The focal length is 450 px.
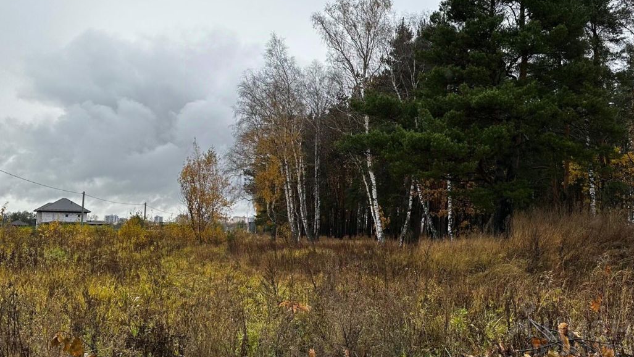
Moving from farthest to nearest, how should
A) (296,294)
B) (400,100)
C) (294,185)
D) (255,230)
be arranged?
1. (255,230)
2. (294,185)
3. (400,100)
4. (296,294)

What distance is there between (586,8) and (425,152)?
323 inches

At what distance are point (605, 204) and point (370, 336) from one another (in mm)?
19746

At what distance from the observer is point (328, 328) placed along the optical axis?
351 cm

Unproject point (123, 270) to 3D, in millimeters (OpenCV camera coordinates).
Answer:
(-3597, 1701, 8383)

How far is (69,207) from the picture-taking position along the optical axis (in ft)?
188

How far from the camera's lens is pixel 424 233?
22.5m

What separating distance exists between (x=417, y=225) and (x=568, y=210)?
36.2ft

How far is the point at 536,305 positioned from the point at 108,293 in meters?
5.02

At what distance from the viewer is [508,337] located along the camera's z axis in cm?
283

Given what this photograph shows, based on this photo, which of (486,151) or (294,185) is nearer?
(486,151)

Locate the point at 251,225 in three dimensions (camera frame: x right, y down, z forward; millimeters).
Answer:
(-7080, 5110, 48588)

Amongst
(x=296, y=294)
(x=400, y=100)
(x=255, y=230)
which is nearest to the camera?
(x=296, y=294)

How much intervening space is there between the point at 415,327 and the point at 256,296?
9.31 ft

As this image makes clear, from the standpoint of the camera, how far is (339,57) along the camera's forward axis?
1645 centimetres

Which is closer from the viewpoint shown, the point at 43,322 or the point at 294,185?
the point at 43,322

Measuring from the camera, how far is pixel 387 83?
710 inches

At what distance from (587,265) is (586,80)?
7.70 metres

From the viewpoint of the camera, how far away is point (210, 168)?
18.0 metres

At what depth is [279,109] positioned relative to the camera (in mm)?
19114

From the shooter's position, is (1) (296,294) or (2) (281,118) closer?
(1) (296,294)

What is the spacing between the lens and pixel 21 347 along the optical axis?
2.82 m

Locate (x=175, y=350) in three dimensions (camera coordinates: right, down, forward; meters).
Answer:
(-1.10, 1.33, 3.50)
